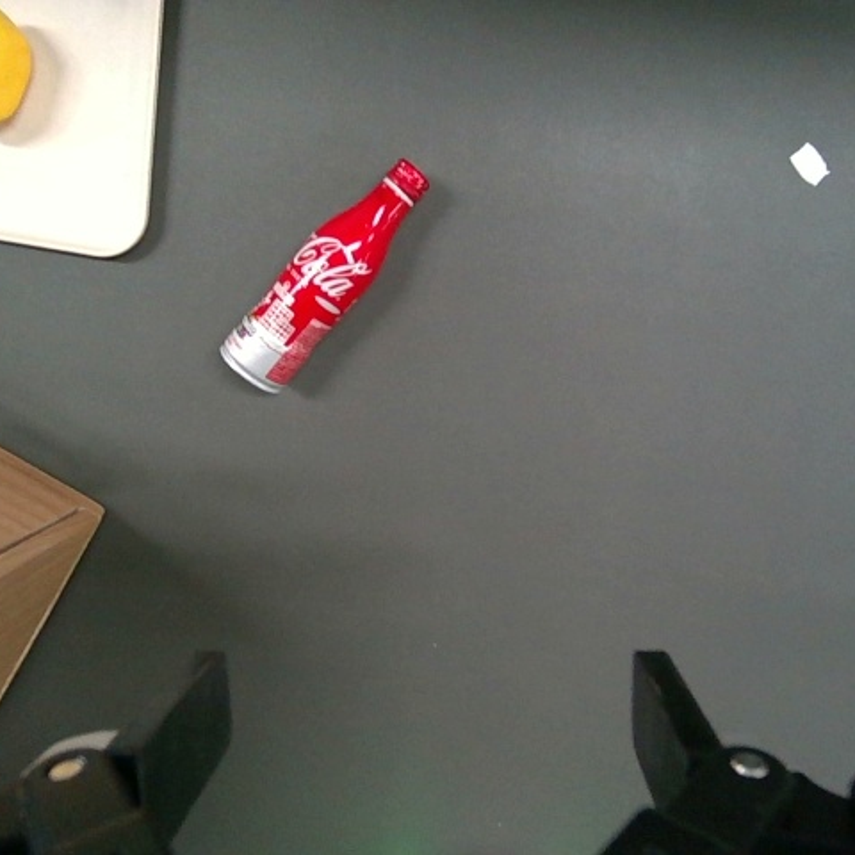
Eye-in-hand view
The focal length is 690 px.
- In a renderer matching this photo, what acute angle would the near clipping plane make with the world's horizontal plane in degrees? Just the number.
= 11
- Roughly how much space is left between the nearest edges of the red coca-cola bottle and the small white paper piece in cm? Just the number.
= 27
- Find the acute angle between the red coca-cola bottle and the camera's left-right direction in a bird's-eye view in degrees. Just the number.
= 49
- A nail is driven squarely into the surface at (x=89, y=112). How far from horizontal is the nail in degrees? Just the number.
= 89
